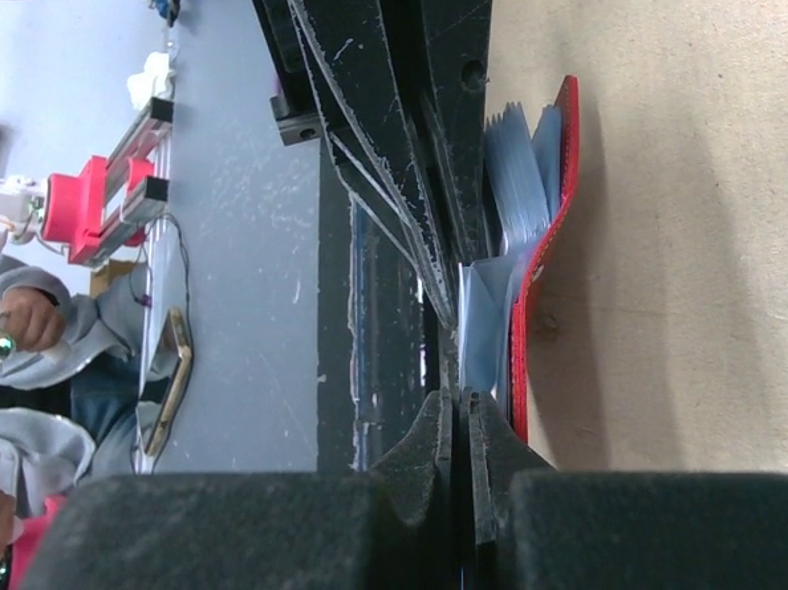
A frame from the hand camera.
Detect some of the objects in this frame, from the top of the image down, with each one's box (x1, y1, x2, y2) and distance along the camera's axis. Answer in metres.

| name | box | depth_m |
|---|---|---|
| white crumpled tissue | [127, 52, 174, 111] | 0.757 |
| smartphone | [138, 308, 194, 457] | 0.625 |

